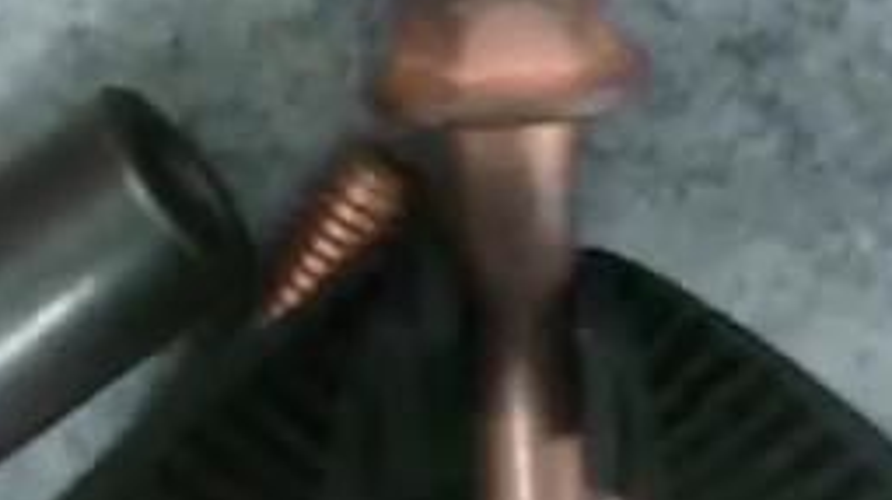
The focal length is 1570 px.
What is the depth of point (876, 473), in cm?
9.6
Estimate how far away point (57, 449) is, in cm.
12.7
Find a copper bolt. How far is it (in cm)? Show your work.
Pixel: (362, 197)
Edge pixels: (263, 295), (395, 164)
Span in pixels = sqrt((395 - 263)^2 + (295 - 164)^2) = 186 px
Physical span ≈ 1.4 cm
Distance = focal length * physical span / span in pixels = 1570 * 1.4 / 186 = 11.8 cm
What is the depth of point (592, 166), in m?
0.13
